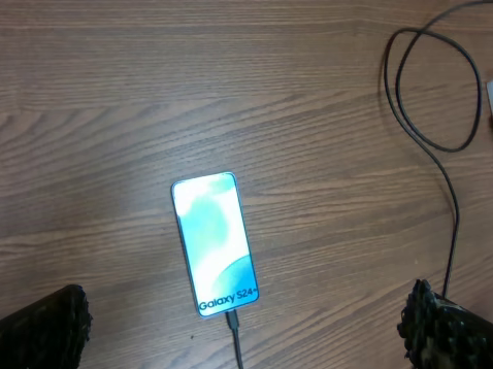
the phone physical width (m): 0.072
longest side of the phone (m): 0.157
